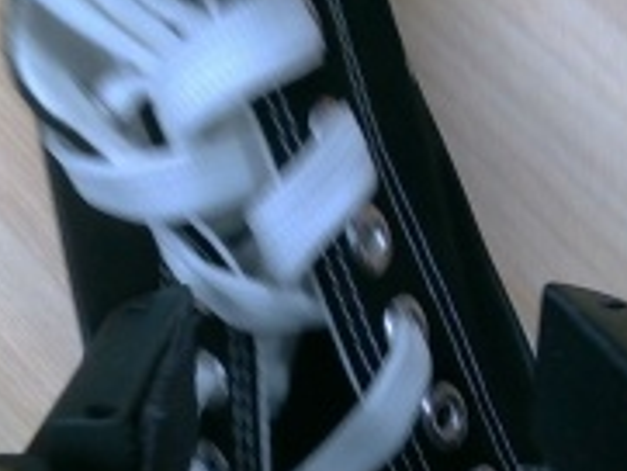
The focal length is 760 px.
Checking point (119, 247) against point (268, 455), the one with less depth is point (268, 455).
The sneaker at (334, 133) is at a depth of 0.135 m.
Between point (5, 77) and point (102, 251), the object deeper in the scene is point (5, 77).
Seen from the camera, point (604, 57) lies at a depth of 0.178 m.
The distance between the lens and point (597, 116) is 0.177 m.
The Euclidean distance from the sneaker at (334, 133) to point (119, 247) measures 0.047 m.
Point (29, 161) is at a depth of 0.179 m.
